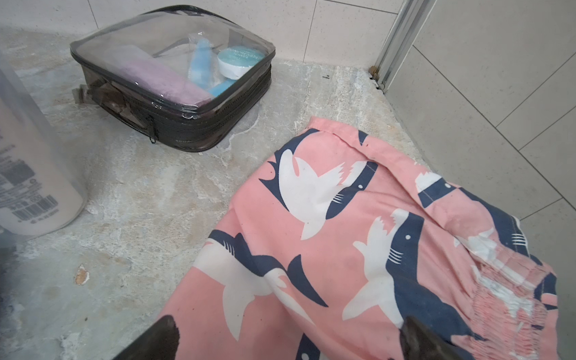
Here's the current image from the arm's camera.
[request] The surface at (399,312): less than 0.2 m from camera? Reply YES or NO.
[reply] YES
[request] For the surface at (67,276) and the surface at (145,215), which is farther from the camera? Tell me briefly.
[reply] The surface at (145,215), by depth.
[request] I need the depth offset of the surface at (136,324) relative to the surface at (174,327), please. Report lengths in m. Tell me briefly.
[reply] 0.050 m behind.
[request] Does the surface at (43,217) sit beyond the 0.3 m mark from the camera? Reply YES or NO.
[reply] NO
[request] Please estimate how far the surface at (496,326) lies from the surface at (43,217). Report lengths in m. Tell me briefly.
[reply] About 0.313 m apart.
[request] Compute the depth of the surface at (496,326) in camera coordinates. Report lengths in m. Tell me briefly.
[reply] It's roughly 0.157 m from the lens.
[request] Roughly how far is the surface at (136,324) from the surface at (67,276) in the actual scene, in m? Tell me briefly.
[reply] 0.057 m
